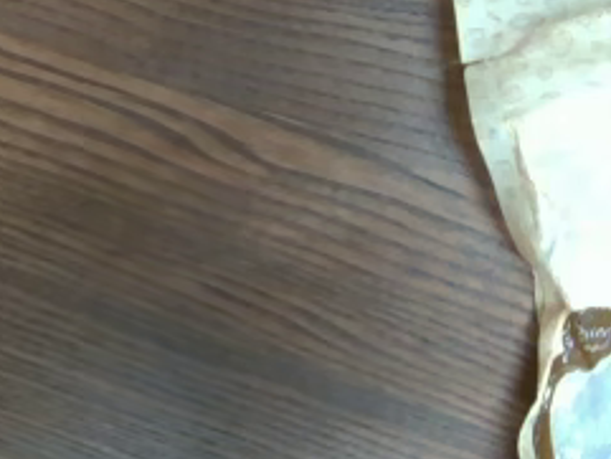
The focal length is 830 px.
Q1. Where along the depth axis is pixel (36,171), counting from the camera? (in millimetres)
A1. 260

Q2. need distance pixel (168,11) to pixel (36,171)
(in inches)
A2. 2.6

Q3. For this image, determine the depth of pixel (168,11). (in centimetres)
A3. 25.2

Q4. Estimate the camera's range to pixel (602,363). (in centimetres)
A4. 24.7

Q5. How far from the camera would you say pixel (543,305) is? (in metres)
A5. 0.252

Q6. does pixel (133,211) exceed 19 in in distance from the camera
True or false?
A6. False.

